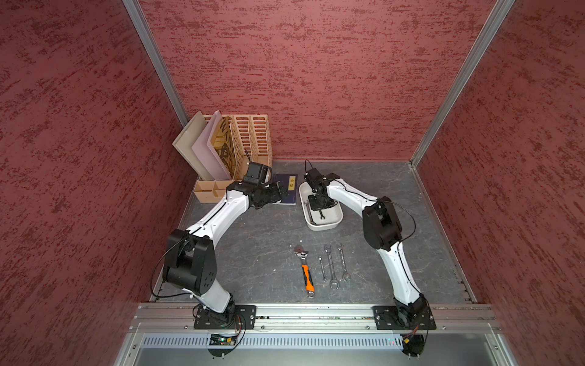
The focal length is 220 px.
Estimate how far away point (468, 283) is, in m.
0.880
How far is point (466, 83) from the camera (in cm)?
89.3
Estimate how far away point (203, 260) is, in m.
0.440
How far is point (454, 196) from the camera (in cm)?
95.5
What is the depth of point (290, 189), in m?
1.096
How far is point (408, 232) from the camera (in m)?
0.971
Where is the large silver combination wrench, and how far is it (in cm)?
(335, 284), 82.4 cm
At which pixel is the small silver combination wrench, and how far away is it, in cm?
(324, 278), 84.1 cm
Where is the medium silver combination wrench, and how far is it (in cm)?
(346, 276), 84.4 cm
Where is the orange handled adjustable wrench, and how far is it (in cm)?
(299, 252), 89.5 cm
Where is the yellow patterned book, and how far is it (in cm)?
(223, 143), 101.4 cm
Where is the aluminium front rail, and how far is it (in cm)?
(455, 318), 77.4 cm
